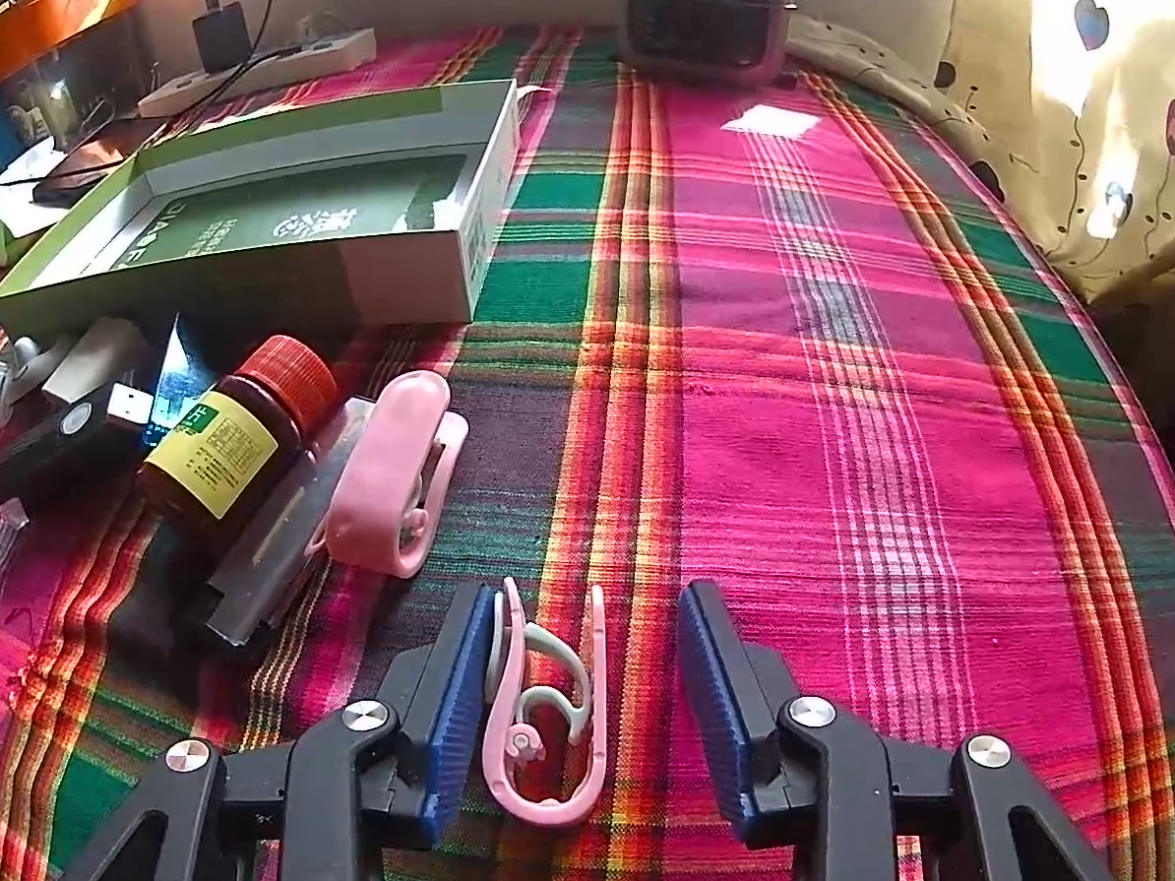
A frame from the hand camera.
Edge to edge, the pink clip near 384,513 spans 2.4cm.
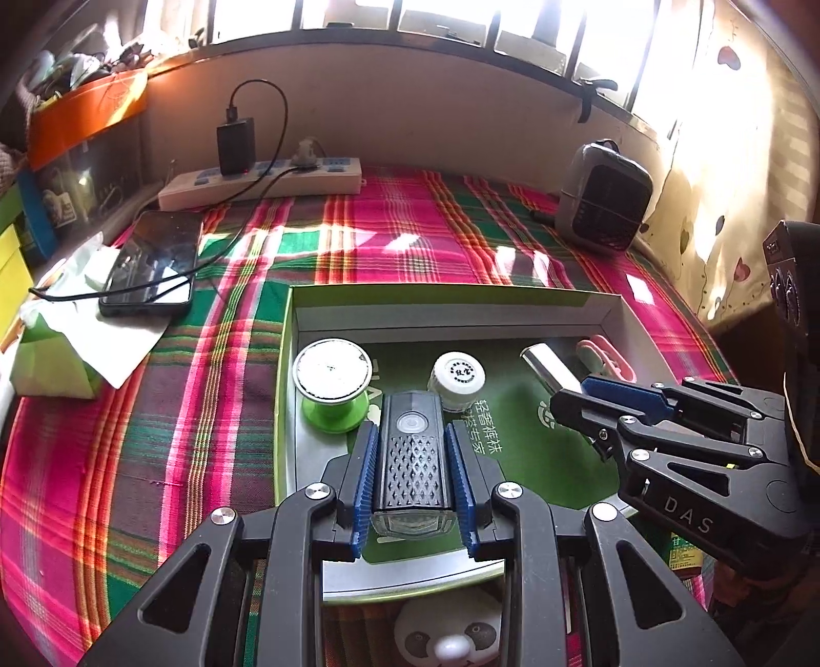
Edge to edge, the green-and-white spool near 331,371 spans 3.0cm.
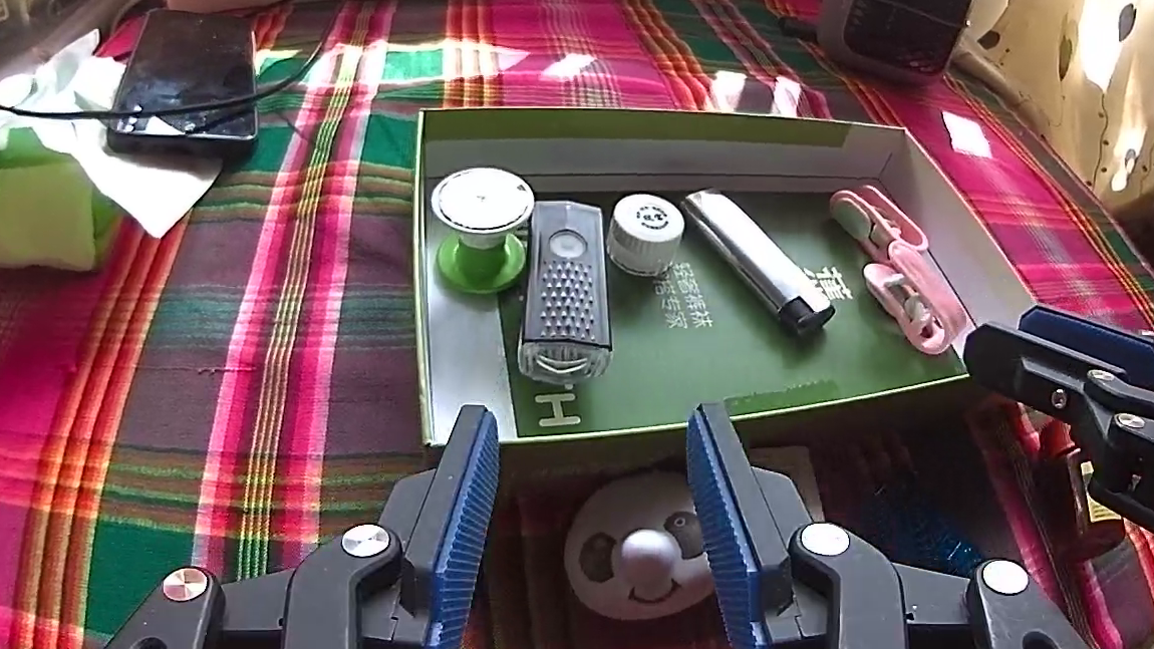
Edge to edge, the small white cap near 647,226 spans 2.6cm.
